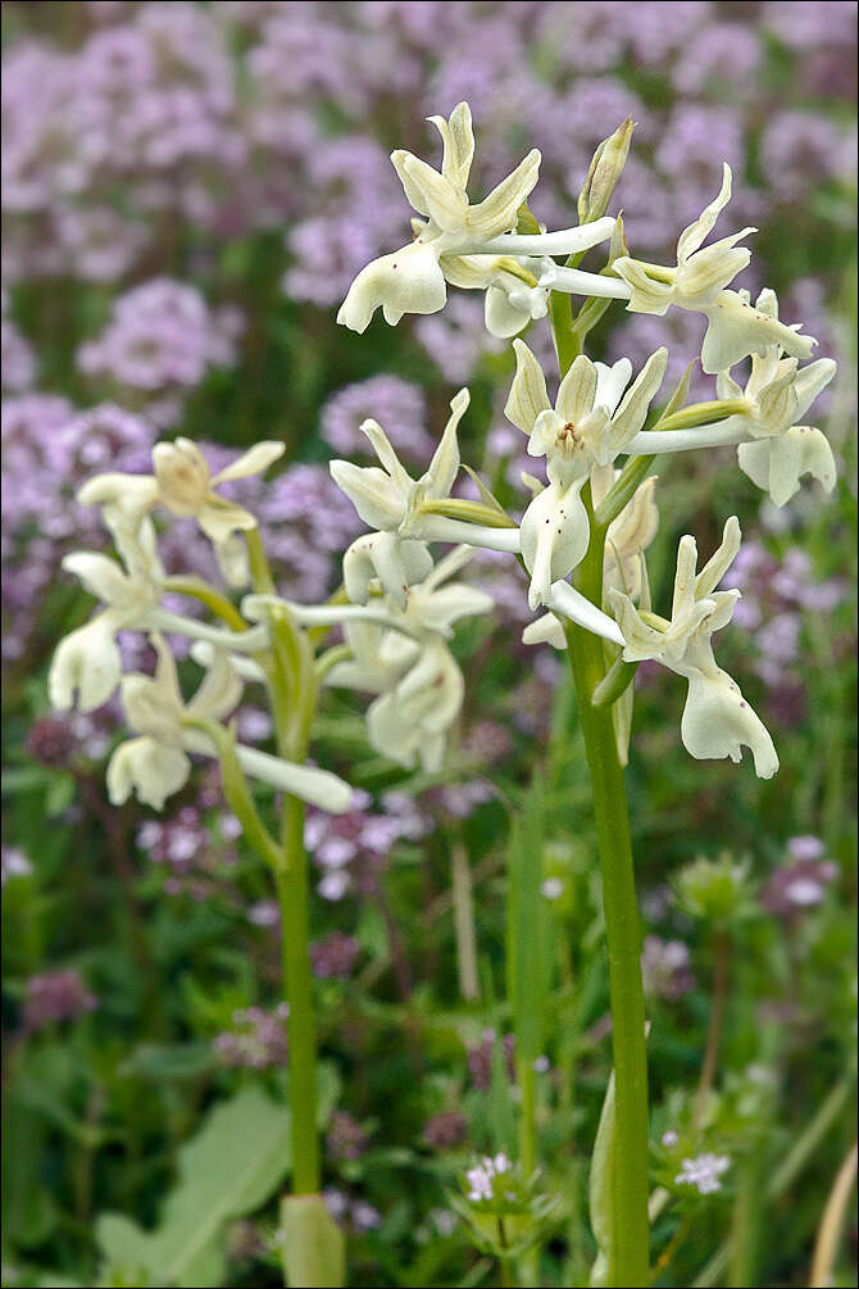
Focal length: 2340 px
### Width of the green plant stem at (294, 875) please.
About 0.3 cm across.

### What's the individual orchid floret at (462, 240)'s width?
Maybe 2.1 cm.

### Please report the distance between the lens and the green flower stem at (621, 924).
24.8 cm, roughly.

